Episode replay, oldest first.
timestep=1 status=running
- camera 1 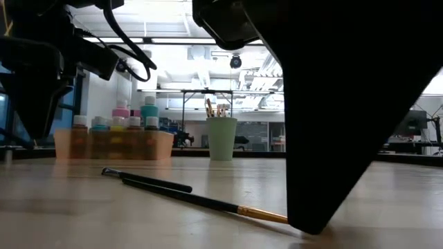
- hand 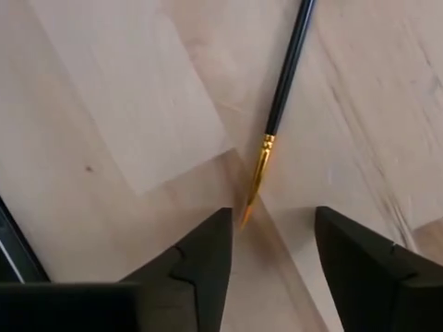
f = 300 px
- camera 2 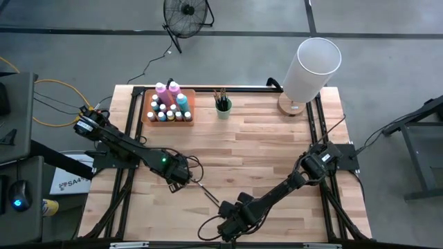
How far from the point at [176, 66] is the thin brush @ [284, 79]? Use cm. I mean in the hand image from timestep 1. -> 3.7
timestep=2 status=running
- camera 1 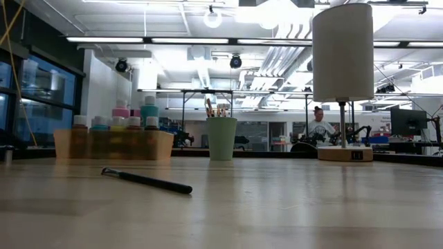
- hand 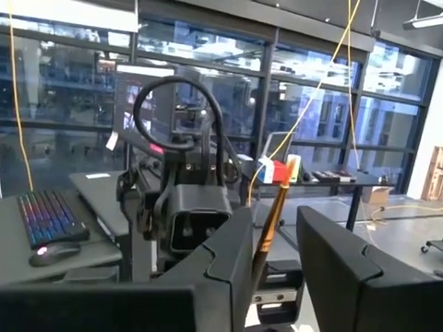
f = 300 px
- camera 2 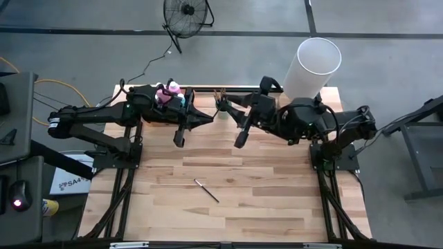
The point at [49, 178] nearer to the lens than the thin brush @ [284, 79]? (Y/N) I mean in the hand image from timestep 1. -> N.
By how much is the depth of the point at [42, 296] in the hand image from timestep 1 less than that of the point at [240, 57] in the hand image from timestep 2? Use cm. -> 376.5
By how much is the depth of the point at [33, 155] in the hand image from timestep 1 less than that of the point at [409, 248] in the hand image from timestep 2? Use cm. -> 291.6
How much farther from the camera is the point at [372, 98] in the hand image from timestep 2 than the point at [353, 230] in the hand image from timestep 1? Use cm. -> 438.1
